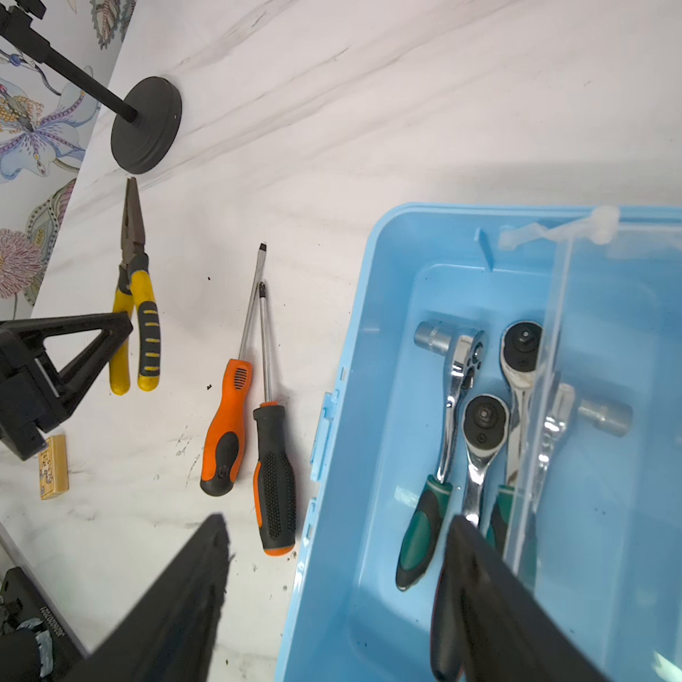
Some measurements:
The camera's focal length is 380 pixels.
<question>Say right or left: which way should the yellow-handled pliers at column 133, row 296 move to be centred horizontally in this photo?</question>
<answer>right</answer>
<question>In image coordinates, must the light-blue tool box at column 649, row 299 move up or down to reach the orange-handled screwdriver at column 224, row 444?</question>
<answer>down</answer>
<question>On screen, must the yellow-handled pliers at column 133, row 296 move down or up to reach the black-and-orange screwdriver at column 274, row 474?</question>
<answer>down</answer>
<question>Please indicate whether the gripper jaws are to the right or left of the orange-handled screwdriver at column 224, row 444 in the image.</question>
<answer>right</answer>
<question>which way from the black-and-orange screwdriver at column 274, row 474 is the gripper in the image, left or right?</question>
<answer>right</answer>
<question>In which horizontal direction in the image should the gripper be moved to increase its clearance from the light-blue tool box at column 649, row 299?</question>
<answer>left</answer>
